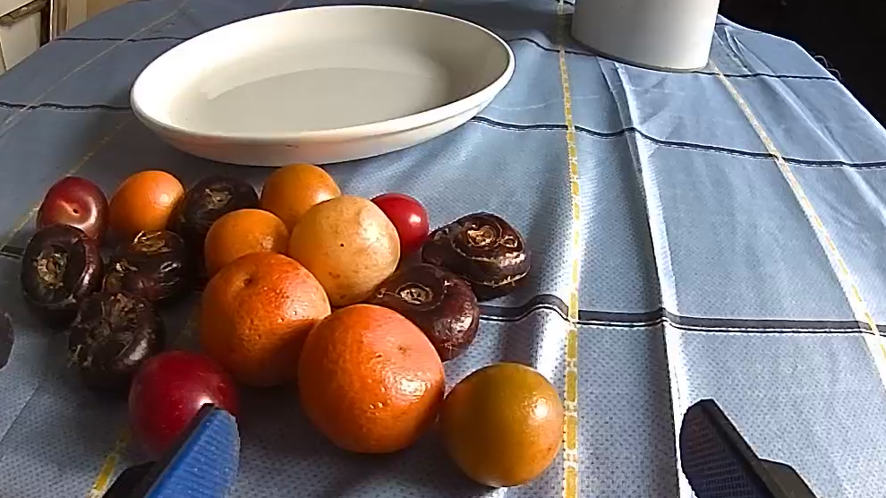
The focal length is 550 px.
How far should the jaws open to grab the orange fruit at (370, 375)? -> 4.3 cm
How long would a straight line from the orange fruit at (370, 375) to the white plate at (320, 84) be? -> 28.6 cm
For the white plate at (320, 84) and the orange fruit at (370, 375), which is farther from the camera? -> The white plate
